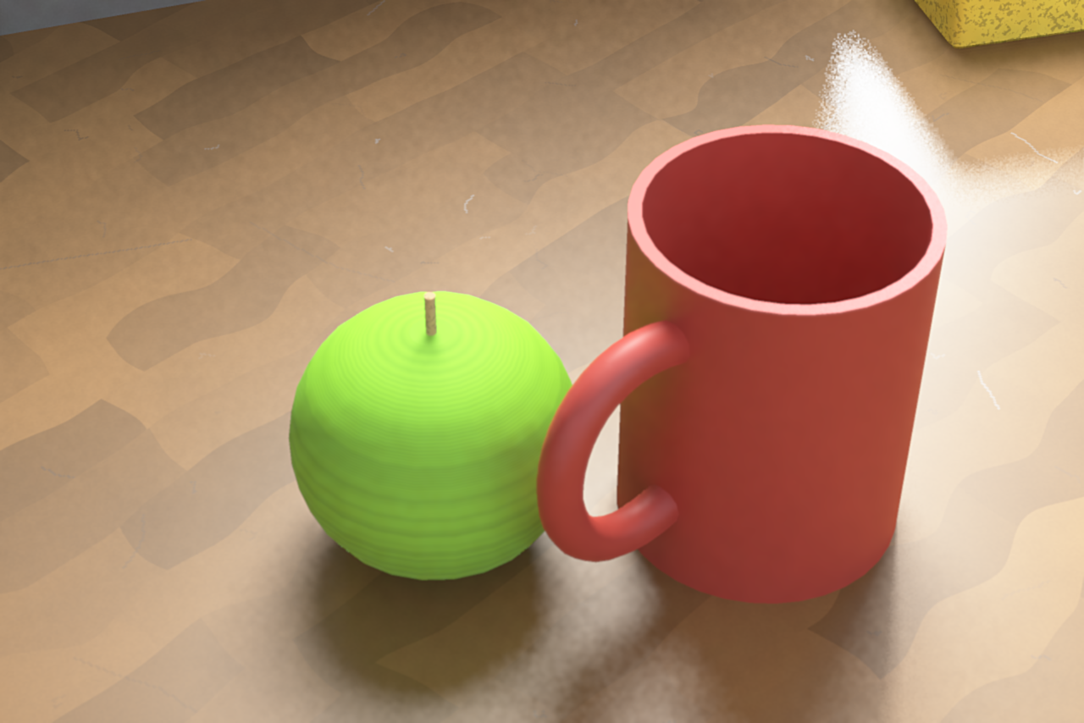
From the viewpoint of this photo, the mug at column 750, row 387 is 39 centimetres away.
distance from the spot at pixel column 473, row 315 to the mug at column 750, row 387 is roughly 7 centimetres
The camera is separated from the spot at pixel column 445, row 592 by 44 centimetres.
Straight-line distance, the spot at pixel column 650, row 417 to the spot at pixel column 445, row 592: 6 centimetres.
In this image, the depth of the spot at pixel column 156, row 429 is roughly 48 centimetres.
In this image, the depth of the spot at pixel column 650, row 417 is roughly 42 centimetres.
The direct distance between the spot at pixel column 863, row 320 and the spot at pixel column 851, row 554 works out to 7 centimetres.
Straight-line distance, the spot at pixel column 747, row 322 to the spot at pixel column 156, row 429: 17 centimetres.
